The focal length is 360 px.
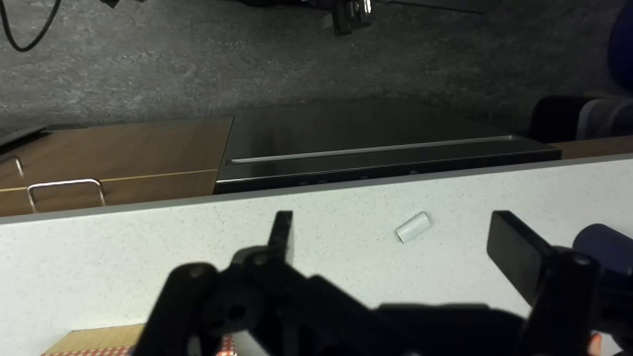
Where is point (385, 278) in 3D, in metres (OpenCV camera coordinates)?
(0.111, 0.163, 0.594)

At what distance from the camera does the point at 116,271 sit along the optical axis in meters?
0.516

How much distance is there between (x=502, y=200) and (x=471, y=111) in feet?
3.185

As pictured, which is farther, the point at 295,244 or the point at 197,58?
the point at 197,58

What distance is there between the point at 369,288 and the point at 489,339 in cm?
53.2

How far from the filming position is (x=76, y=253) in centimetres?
49.8

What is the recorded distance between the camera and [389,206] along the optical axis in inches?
21.61

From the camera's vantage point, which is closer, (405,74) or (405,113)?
(405,113)

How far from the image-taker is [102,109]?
1220mm

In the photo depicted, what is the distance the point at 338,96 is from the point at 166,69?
593 mm

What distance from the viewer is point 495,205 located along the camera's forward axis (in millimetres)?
577

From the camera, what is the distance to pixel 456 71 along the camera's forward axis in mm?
1374

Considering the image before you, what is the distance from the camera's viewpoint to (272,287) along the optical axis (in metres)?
0.101

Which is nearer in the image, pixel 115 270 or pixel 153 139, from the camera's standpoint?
pixel 115 270

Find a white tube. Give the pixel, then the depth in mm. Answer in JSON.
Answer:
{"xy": [414, 228], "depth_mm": 559}

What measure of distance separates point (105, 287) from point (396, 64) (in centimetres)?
115.1

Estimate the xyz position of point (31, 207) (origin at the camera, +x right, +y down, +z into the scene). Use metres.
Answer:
(-0.405, 0.041, 0.514)

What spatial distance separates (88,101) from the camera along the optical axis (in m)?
1.207
